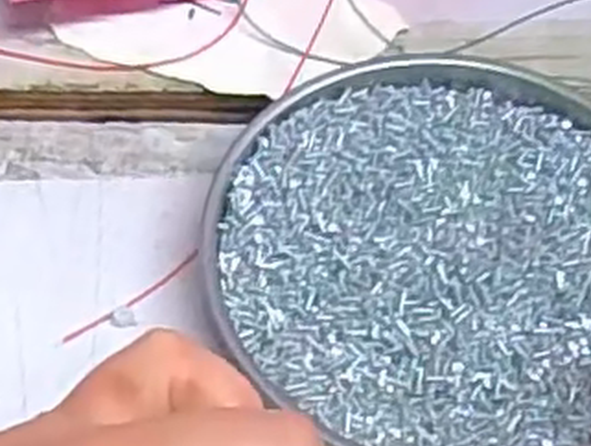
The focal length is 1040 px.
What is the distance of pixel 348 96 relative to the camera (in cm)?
32.3

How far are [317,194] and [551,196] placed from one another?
0.070 metres

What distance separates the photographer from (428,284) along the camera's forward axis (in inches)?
11.54

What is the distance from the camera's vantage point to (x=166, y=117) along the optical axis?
0.339m

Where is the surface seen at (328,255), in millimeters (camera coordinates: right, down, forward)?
(9, 9, 297)

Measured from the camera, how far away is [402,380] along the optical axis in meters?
0.278

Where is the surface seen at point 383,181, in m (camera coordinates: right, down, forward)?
(0.027, -0.012, 0.314)

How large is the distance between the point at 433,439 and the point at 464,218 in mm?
70

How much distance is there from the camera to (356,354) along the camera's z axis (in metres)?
0.281

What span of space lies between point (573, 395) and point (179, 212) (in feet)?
0.417

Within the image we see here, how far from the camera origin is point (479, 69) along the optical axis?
328mm

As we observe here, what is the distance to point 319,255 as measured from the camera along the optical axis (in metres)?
0.297

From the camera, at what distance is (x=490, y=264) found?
0.975 feet

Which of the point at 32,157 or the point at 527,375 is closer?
the point at 527,375

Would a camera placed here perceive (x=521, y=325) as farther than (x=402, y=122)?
No

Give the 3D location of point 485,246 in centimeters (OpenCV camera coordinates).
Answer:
(5.5, 0.7, 30.1)

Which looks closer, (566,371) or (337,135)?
(566,371)

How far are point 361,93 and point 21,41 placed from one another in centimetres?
11.2

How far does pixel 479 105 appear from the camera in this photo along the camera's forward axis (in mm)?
326

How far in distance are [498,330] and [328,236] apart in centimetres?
5.5

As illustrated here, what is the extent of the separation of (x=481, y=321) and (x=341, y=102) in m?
0.082
